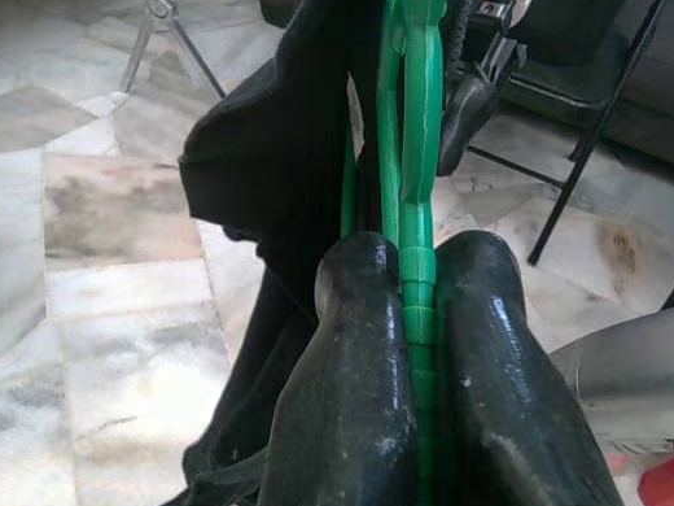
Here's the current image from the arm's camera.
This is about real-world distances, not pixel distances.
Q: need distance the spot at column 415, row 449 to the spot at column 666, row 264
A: 1333 millimeters
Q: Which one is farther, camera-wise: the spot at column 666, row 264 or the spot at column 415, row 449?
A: the spot at column 666, row 264
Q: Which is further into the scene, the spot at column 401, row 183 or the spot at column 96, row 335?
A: the spot at column 96, row 335
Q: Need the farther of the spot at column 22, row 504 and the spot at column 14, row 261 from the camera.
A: the spot at column 14, row 261
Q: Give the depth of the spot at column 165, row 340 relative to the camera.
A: 986 millimeters
